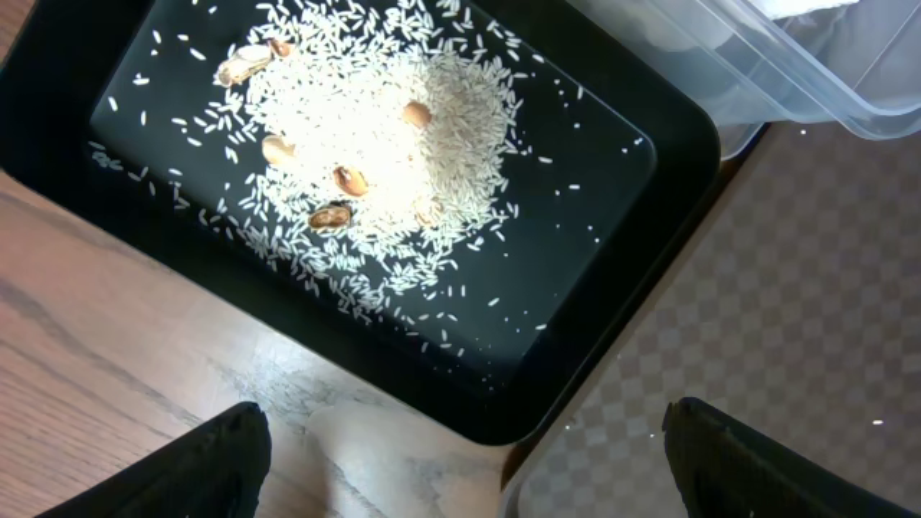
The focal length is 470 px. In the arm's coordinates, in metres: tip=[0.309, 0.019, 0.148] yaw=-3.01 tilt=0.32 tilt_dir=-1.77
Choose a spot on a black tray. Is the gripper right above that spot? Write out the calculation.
Black tray: at (577, 279)
Spot straight below the gripper: (429, 279)
Error right in the picture ~ 0.080 m
Error up in the picture ~ 0.000 m
Picture right, in the arm's axes = (cos(yaw), sin(yaw)) = (cos(-3.01), sin(-3.01)) = (-0.991, -0.131)
Picture up, in the arm's axes = (-sin(yaw), cos(yaw)) = (0.131, -0.991)
Move = error right * picture right + error up * picture up = 0.080 * (-0.991, -0.131) + 0.000 * (0.131, -0.991) = (-0.079, -0.010) m
Target = tip + move = (0.309, 0.019) + (-0.079, -0.010) = (0.230, 0.009) m
Length of the move = sqrt((-0.079)**2 + (-0.010)**2) = 0.080 m
Lined up (within 0.02 m)? 0.080 >= 0.02, so no
